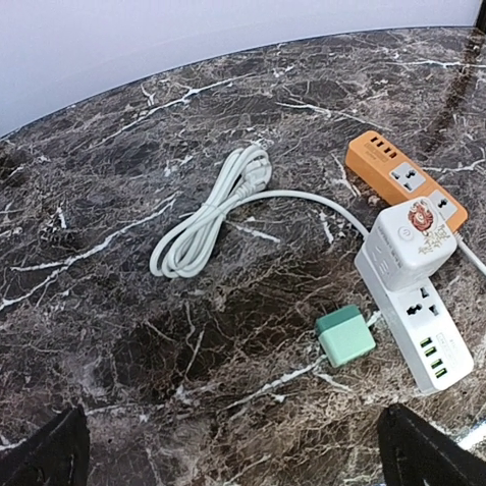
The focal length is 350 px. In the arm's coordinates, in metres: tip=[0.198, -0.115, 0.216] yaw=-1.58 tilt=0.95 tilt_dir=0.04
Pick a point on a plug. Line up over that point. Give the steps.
Plug: at (412, 241)
Spot straight below the gripper: (253, 430)
Gap right in the image ≈ 0.131 m
Gap up in the image ≈ 0.126 m
Image right, in the arm's axes = (cos(yaw), sin(yaw)) = (cos(-1.58), sin(-1.58)) = (-0.009, -1.000)
Image up, in the arm's axes = (-sin(yaw), cos(yaw)) = (1.000, -0.009)
Move = gap right · image right + gap up · image up = 0.131 · (-0.009, -1.000) + 0.126 · (1.000, -0.009) = (0.125, -0.132) m
New position = tip + move = (0.198, -0.115) + (0.125, -0.132) = (0.323, -0.247) m
Distance to move = √(0.125² + (-0.132)²) = 0.182 m
Lined up before moving (within 0.02 m)? 0.182 ≥ 0.02, so no
